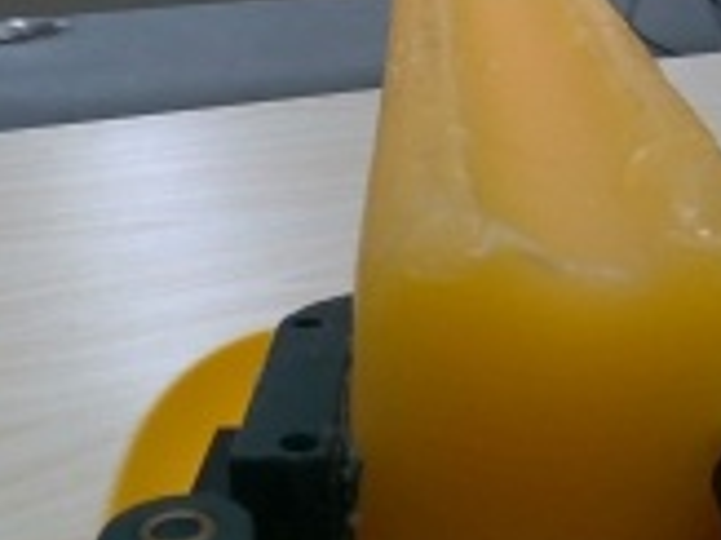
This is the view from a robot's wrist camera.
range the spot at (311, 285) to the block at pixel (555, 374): 30 cm
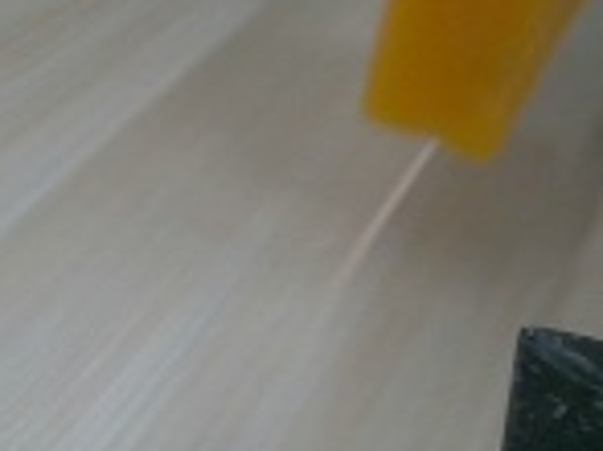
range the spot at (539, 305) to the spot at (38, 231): 12 cm
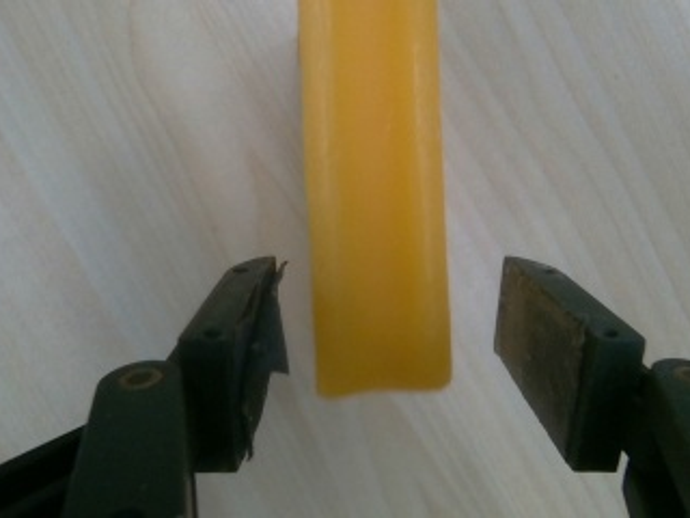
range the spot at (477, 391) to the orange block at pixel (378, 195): 10 cm
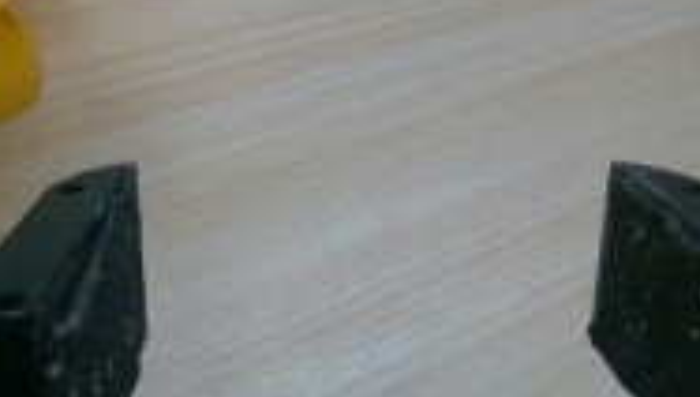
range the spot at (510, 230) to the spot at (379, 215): 3 cm
